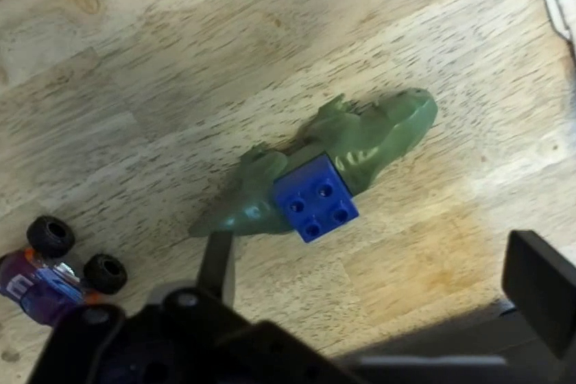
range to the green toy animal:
26.3 centimetres
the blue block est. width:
3.4 centimetres
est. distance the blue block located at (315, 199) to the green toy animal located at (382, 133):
5.3 centimetres
